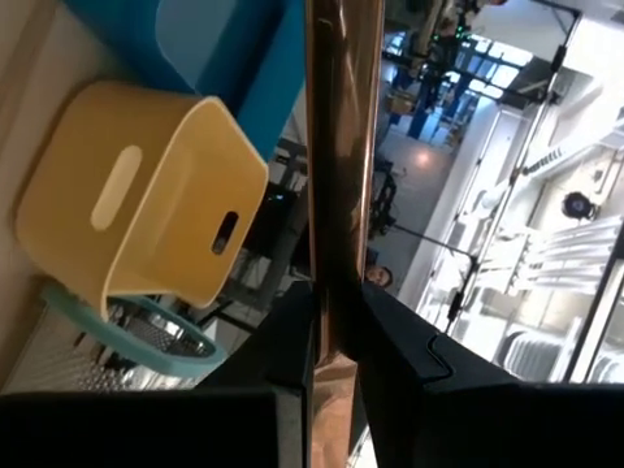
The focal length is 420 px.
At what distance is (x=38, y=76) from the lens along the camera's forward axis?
217 millimetres

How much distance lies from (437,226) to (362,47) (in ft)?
12.29

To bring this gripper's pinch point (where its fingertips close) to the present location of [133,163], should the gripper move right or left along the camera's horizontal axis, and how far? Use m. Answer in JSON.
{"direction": "left", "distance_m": 0.106}

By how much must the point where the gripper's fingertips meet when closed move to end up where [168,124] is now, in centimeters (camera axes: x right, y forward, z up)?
(-8.3, 11.1, 7.6)

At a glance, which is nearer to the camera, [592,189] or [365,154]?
[365,154]

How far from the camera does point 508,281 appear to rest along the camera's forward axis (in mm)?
3637

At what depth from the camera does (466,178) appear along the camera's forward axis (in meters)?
3.67

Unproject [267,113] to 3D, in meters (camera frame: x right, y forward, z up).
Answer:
(-0.047, 0.434, 0.124)

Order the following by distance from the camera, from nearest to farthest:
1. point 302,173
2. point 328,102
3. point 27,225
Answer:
point 328,102, point 27,225, point 302,173

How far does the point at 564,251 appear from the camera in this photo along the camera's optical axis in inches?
128.65

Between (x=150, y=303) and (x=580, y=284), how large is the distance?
343.1 cm

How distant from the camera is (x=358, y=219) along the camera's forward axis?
0.09m

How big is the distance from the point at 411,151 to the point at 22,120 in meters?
3.67

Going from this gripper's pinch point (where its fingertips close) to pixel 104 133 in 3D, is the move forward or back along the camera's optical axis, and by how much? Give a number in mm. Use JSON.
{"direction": "forward", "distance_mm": 117}

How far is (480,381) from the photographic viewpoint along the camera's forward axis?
6.1 centimetres

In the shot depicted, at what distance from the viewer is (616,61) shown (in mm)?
3379

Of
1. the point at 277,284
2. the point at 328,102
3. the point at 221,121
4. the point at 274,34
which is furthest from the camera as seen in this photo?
the point at 277,284

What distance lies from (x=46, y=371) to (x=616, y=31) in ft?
14.79

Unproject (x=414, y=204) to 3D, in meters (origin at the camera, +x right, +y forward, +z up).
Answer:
(0.877, 3.680, 0.254)

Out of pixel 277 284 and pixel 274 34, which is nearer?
pixel 274 34

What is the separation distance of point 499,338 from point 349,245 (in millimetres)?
3849

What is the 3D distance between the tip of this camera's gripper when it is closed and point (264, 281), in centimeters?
281.2

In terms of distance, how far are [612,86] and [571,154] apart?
1.897 ft

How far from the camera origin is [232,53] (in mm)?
405

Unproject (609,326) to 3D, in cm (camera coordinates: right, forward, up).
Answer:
(184.6, 266.3, -57.8)

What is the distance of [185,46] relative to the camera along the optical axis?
0.33m

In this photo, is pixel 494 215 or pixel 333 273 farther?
pixel 494 215
